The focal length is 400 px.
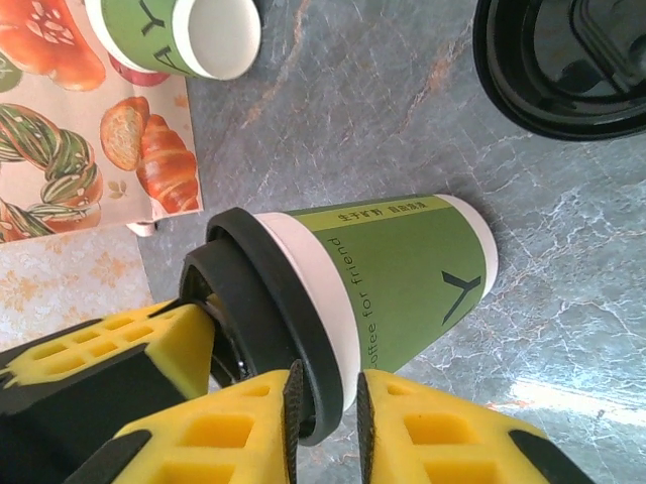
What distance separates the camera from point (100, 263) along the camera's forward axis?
0.636 metres

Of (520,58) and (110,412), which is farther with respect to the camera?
(520,58)

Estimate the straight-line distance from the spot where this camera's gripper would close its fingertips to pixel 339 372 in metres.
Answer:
0.032

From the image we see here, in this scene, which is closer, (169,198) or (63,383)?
(63,383)

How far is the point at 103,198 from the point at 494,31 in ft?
1.065

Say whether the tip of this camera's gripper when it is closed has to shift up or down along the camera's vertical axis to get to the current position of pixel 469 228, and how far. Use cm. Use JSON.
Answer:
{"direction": "up", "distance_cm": 4.0}

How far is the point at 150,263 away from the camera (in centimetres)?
57.7

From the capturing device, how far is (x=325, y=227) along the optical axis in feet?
0.465

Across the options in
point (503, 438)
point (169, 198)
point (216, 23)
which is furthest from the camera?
point (169, 198)

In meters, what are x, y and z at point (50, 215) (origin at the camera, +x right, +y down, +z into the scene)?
(-0.224, -0.019, 0.316)

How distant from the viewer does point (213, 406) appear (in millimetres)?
71

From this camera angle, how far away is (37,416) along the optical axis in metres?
0.103

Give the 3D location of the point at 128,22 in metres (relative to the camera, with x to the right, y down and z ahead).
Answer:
(-0.139, -0.151, 0.273)

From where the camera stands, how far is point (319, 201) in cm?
27.7

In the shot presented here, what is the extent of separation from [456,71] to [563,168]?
2.65 inches

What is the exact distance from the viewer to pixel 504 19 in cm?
15.2

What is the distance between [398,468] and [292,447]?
3.9 cm

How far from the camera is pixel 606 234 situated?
0.156 meters

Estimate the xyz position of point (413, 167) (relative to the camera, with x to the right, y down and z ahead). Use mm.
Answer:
(47, -39, 215)

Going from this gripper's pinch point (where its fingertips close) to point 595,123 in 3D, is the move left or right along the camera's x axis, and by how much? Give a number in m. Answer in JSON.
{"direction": "right", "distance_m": 0.089}

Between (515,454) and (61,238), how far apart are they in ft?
2.301

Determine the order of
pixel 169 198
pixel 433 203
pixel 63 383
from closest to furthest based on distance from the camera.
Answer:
pixel 63 383 → pixel 433 203 → pixel 169 198

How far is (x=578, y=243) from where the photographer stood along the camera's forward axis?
0.538 feet

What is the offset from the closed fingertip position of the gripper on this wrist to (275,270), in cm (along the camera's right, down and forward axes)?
(-1.6, -2.5, 2.9)

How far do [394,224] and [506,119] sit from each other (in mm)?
75

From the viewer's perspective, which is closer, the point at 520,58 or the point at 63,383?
the point at 63,383

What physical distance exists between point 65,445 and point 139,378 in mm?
24
